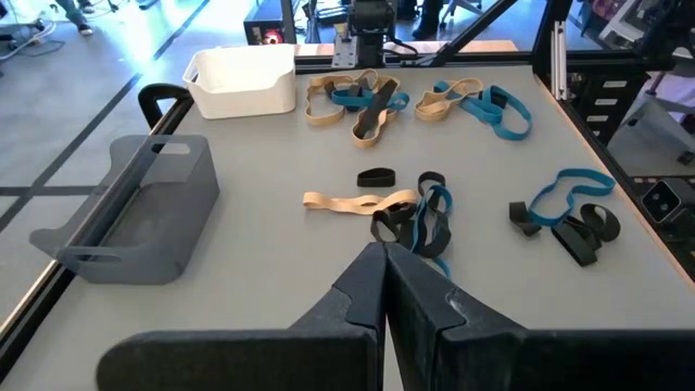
Measured along the approach axis, the fingertips are short of the dark grey basket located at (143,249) by 22.3 centimeters.
To be in line with the dark grey basket, the fingertips should slide 22.4 centimeters to the left.
